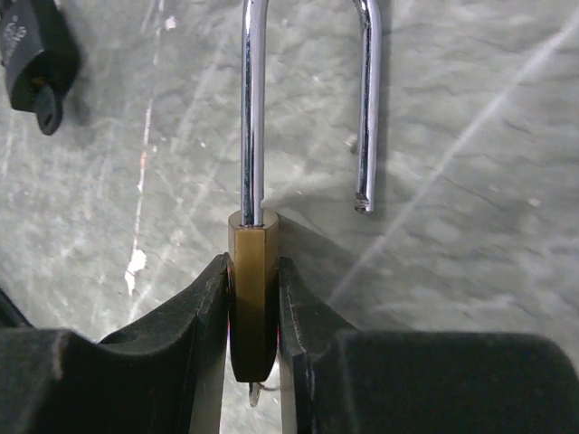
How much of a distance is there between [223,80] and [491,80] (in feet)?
0.34

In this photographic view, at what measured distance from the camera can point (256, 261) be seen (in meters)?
0.11

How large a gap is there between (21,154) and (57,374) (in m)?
0.34

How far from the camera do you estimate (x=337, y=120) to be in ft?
0.46

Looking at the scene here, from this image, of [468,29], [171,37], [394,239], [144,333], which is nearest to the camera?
[144,333]

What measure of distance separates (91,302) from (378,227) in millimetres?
215

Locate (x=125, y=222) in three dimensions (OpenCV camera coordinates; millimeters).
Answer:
(-96, 3, 224)

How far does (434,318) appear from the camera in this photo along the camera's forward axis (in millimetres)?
128

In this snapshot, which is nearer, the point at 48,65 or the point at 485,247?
the point at 485,247

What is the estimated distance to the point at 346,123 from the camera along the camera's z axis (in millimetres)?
137

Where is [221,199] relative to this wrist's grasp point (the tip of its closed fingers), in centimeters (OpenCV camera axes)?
(-1.8, -2.6, 2.7)

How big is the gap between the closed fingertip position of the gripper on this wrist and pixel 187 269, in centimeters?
6.2

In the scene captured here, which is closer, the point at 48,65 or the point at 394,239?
the point at 394,239

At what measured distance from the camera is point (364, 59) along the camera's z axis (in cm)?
12.8

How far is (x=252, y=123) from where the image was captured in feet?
0.38

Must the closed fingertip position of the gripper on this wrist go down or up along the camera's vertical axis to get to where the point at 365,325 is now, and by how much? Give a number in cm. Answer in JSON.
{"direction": "down", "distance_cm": 2.1}

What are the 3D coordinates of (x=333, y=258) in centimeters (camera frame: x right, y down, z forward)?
(1.6, 1.5, 14.7)

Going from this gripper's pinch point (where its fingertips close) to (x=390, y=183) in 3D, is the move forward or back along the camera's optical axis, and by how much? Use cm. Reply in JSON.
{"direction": "back", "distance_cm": 1.8}

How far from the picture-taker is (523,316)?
4.47 inches

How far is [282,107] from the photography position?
0.15 metres

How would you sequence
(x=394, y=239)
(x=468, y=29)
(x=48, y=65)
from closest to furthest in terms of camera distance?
1. (x=468, y=29)
2. (x=394, y=239)
3. (x=48, y=65)

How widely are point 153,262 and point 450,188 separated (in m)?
0.16

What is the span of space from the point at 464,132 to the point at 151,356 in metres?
0.11

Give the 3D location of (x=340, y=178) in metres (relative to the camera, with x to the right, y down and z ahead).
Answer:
(0.018, -0.014, 0.141)

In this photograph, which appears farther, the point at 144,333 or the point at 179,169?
the point at 179,169

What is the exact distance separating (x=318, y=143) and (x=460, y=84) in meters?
0.05

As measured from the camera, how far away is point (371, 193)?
0.435 ft
